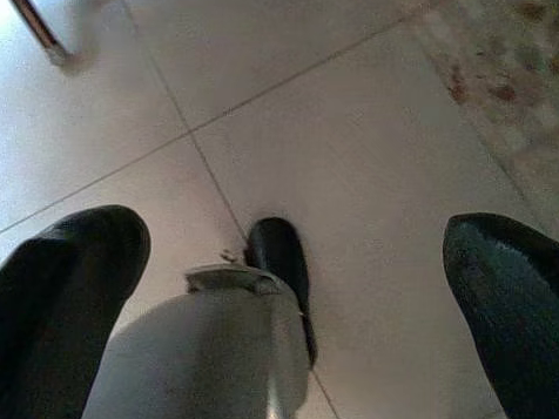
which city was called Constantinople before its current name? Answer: Istanbul
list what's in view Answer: two dark gripper fingers, trouser leg, black shoe, floor tiles, thin leg-like piece, mottled patch
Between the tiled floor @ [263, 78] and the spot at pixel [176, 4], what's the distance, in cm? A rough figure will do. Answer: 15 centimeters
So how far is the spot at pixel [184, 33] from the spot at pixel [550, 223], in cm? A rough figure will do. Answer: 53 centimeters
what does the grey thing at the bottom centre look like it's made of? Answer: It looks like fabric.
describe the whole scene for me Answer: The camera is looking down at a pale floor with thin dark joint lines. A leg in grey trousers with a black shoe comes in from the bottom, between two dark gripper fingers. There's a thin leg-like piece at the top left and a mottled, reddish-brown patterned patch at the top right.
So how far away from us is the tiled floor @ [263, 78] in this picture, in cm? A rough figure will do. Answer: 62 centimeters
